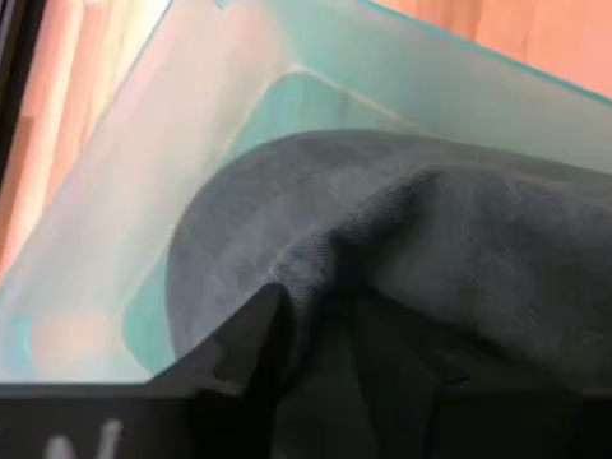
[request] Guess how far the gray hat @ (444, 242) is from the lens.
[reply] approximately 9.3 cm
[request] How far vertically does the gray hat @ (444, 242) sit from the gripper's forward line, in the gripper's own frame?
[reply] up by 2.2 cm
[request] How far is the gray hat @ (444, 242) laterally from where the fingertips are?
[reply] right by 2.7 cm
